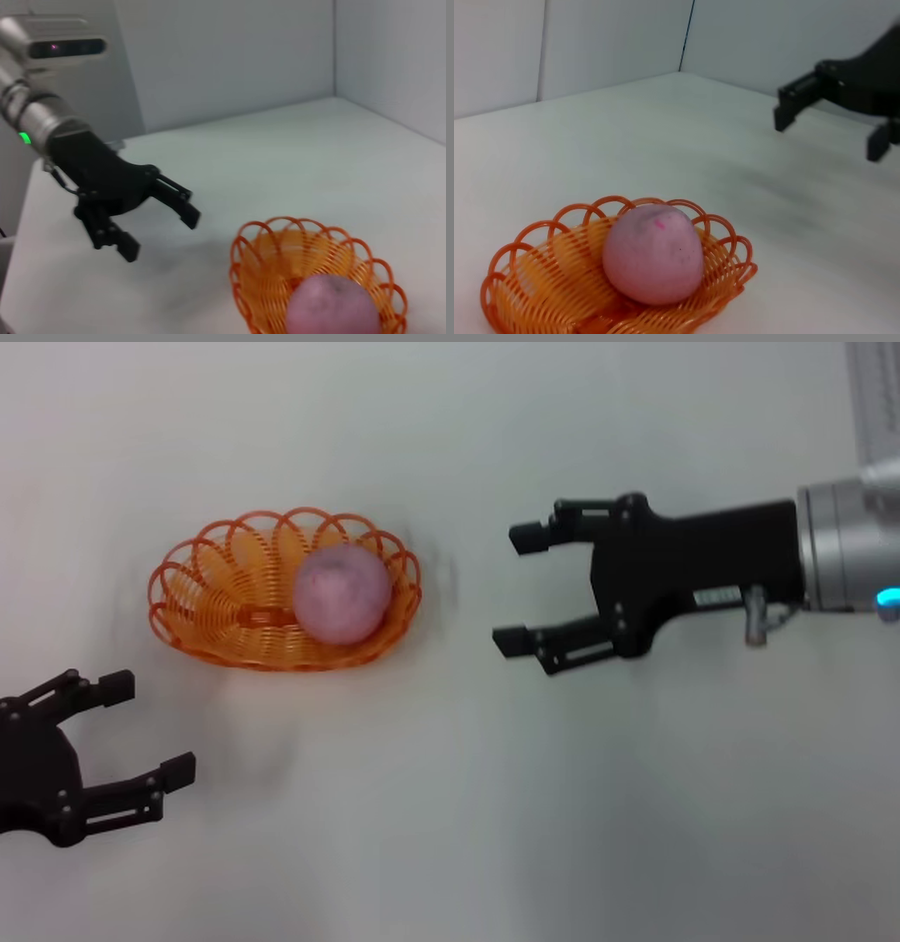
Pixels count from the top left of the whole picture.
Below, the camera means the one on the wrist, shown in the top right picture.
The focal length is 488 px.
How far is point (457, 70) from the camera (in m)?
0.508
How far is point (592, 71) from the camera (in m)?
0.696
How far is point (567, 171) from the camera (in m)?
0.459
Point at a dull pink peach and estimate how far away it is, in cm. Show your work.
Pixel: (652, 255)
Opposite edges: (652, 204), (652, 304)
Apparent size = 304 - 204 = 100 px
True size ~ 6.2 cm
Depth = focal length * true size / apparent size = 488 * 6.2 / 100 = 30.3 cm
